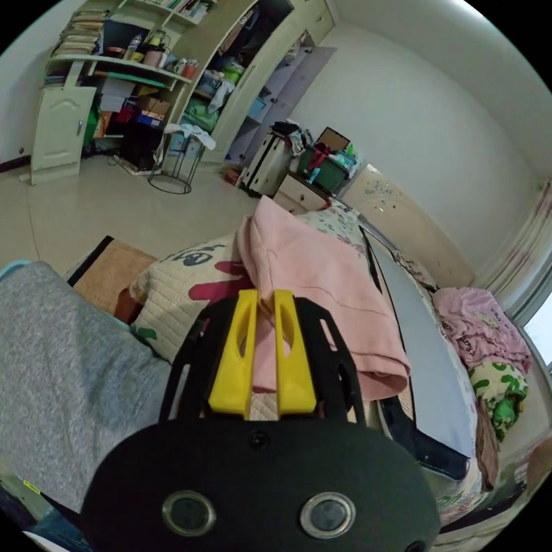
Q: Please estimate how far the surface at (370, 207) lies from the surface at (296, 192).
A: They're about 1.24 metres apart.
Q: From the camera, how far is the surface at (370, 207)?
A: The camera is 2.80 metres from the surface at (370, 207).
Q: The surface at (368, 218) from the surface at (377, 187), distance?
A: I'd say 0.51 metres.
Q: In this picture, how far from the camera is the surface at (368, 218)?
A: It's roughly 2.85 metres from the lens.
Q: Let me check the distance from the surface at (303, 145) to the surface at (236, 185).
A: About 1.23 metres.
Q: Can you tell how far the surface at (296, 192) is from the camera?
A: The depth is 2.48 metres.
Q: I'd like the distance from the camera to the surface at (377, 187).
A: I'd say 2.68 metres.
